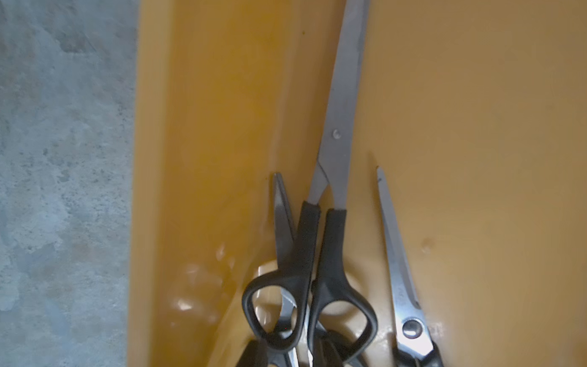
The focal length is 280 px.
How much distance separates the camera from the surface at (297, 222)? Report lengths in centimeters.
11.3 centimeters

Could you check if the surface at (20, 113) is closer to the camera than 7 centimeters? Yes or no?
No

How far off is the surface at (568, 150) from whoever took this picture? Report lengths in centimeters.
9.6 centimeters

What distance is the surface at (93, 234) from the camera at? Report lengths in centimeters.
12.8 centimeters

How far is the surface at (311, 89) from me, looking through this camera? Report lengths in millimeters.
104 millimeters

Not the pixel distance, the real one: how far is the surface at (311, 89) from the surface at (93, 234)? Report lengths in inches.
4.5 inches

